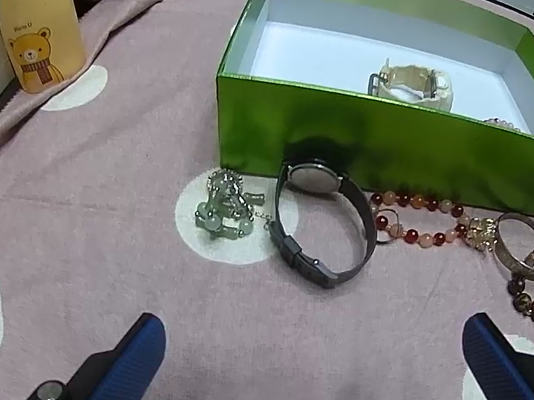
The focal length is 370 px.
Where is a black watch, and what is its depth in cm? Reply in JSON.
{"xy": [313, 176], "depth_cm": 20.8}
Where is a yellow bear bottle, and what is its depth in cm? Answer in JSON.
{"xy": [35, 3], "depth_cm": 18.5}
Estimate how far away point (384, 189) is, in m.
0.233
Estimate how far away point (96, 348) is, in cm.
15.2
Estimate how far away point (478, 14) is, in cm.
30.7
